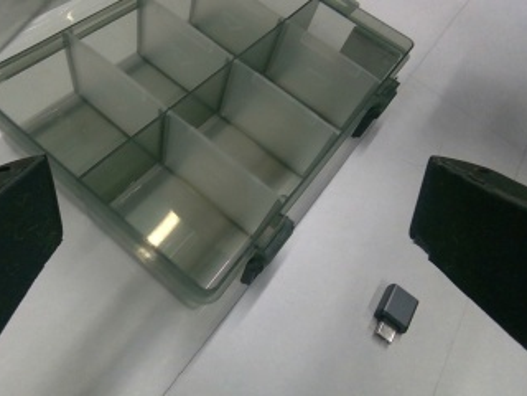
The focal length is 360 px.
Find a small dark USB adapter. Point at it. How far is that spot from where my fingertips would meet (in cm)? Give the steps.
Where the fingertips would meet: pixel (228, 182), depth ≈ 10.8 cm
Small dark USB adapter: pixel (397, 306), depth ≈ 16.7 cm
Forward = object depth - fingertip depth = 16.7 - 10.8 = 5.9 cm
Right of the fingertips ≈ 8.2 cm
Down from the fingertips ≈ 5.5 cm
Straight-line distance = √(forward² + right² + down²) = √(5.9² + 8.2² + 5.5²) = 11.5 cm
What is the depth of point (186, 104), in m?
0.17
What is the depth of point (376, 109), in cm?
19.1
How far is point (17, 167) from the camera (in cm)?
7.7
